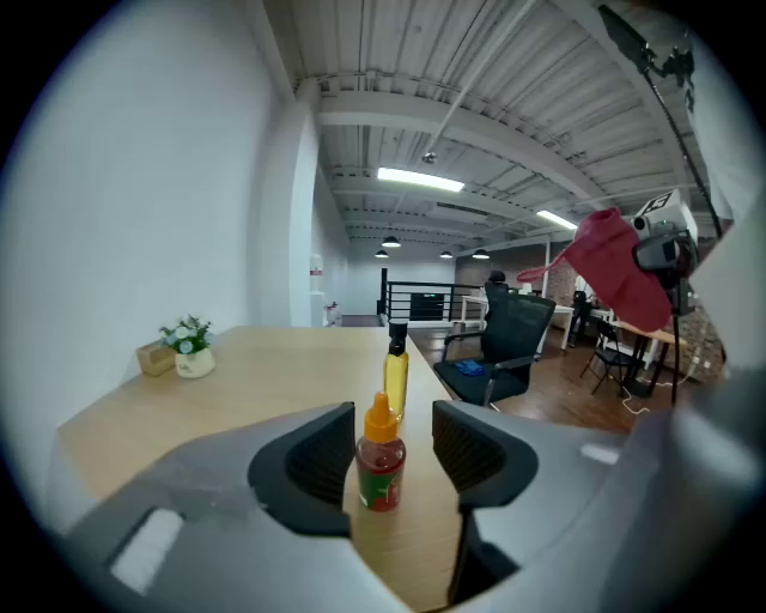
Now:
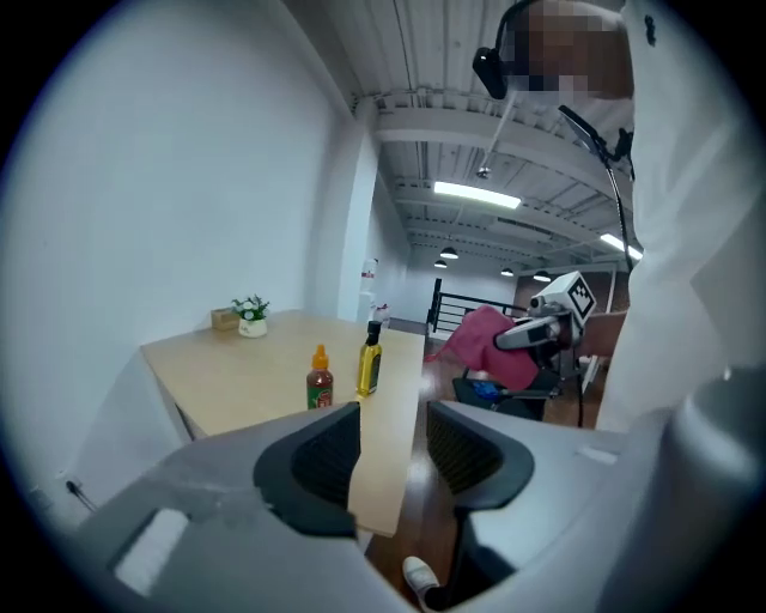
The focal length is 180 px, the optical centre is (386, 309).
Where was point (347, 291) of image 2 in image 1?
[296, 294]
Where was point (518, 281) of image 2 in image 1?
[457, 262]
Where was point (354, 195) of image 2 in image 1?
[296, 182]
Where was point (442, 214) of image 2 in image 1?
[381, 204]
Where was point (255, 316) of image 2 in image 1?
[195, 346]
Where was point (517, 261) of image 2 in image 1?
[455, 243]
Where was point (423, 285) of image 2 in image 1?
[366, 277]
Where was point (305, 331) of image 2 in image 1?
[265, 351]
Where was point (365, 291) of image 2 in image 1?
[315, 291]
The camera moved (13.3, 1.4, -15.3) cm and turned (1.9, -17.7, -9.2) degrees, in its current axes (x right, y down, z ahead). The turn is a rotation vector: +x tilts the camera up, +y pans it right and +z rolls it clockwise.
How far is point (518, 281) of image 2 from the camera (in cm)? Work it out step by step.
Match in image 1: (457, 262)
Lens distortion: too large to triangulate
Depth ≈ 471.3 cm
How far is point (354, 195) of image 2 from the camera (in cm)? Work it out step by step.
Match in image 1: (296, 182)
Lens distortion: too large to triangulate
Depth ≈ 144.1 cm
